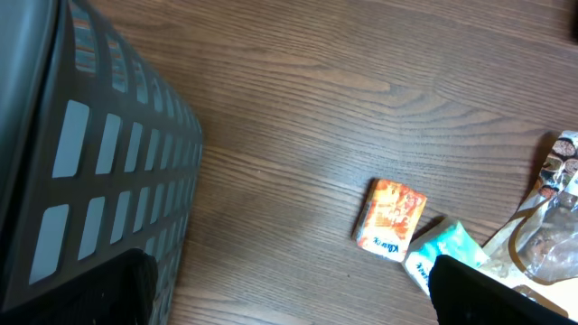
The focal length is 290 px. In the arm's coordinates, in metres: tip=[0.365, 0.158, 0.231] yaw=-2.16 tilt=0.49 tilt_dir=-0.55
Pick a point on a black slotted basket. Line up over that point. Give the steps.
Black slotted basket: at (101, 143)
Where the gripper would land: (293, 200)
Error right in the picture ≈ -0.077 m
Error up in the picture ≈ 0.042 m
Picture right, in the arm's axes = (cos(yaw), sin(yaw)) = (cos(-2.16), sin(-2.16)) = (-0.556, -0.831)
Picture up, in the arm's axes = (-sin(yaw), cos(yaw)) = (0.831, -0.556)
Move = error right × picture right + error up × picture up = -0.077 × (-0.556, -0.831) + 0.042 × (0.831, -0.556) = (0.078, 0.041) m
Goal = tip + move = (0.365, 0.158) + (0.078, 0.041) = (0.443, 0.199) m
Distance to move = √(0.078² + 0.041²) = 0.088 m
Already lined up (within 0.02 m)? 0.088 ≥ 0.02, so no
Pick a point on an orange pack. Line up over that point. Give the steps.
Orange pack: at (390, 216)
Where the gripper would land: (293, 200)
Error right in the picture ≈ 0.101 m
Error up in the picture ≈ -0.013 m
Picture right, in the arm's axes = (cos(yaw), sin(yaw)) = (cos(-2.16), sin(-2.16)) = (-0.556, -0.831)
Picture up, in the arm's axes = (-sin(yaw), cos(yaw)) = (0.831, -0.556)
Move = error right × picture right + error up × picture up = 0.101 × (-0.556, -0.831) + (-0.013) × (0.831, -0.556) = (-0.067, -0.077) m
Goal = tip + move = (0.365, 0.158) + (-0.067, -0.077) = (0.298, 0.081) m
Distance to move = √((-0.067)² + (-0.077)²) = 0.102 m
Already lined up (within 0.02 m)? 0.102 ≥ 0.02, so no
